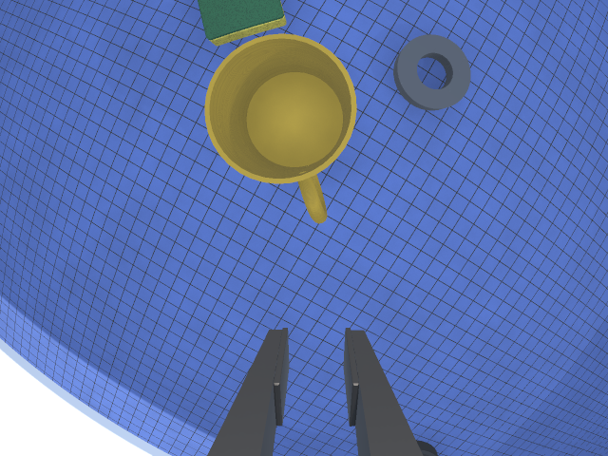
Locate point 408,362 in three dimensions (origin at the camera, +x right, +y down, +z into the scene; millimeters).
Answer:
(108, 140, 359)

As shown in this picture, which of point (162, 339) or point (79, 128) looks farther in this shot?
point (162, 339)

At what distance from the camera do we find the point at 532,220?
31.8 cm

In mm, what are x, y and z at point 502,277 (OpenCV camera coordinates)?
(197, 50, 333)

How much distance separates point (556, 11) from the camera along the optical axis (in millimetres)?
268

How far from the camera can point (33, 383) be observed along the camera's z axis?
1.460ft

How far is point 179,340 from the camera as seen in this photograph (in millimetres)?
368

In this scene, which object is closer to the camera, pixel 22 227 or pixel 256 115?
pixel 256 115

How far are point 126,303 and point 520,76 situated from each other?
1.503ft

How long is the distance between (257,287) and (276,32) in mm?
235

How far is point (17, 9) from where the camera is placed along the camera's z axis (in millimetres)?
294

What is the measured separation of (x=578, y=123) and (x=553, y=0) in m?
0.129

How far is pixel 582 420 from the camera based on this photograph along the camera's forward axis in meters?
0.373

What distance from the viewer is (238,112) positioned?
28.0cm

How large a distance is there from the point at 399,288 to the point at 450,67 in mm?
206

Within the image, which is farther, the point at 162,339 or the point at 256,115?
the point at 162,339

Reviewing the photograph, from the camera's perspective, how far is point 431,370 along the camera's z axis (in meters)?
0.360
